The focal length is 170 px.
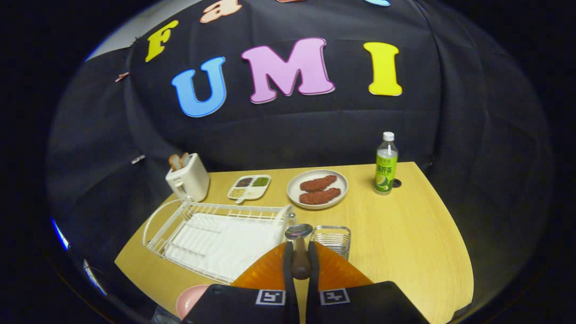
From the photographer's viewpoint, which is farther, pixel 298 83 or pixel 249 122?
pixel 249 122

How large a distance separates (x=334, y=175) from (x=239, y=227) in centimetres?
35.9

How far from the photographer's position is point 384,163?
418 millimetres

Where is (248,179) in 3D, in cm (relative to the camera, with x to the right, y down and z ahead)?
(-15.8, 7.8, 68.5)

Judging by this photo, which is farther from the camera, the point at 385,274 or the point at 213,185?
the point at 213,185

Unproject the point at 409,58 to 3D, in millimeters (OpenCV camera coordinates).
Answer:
(502, -538, 485)

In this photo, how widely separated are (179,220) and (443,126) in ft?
4.043

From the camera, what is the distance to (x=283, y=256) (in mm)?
107

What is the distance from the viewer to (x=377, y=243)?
0.311 metres

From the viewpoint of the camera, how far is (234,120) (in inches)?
29.36

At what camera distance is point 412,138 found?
2.183 ft

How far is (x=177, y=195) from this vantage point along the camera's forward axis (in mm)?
576

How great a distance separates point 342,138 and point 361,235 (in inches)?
19.19

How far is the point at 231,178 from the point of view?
75.2 centimetres

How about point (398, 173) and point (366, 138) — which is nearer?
point (398, 173)

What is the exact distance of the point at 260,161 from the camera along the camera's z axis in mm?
824

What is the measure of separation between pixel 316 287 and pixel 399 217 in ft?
1.332

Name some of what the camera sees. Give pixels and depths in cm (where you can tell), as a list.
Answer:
- counter (410, 241): 28.1 cm
- wire basket (331, 239)
- spoon (300, 241)
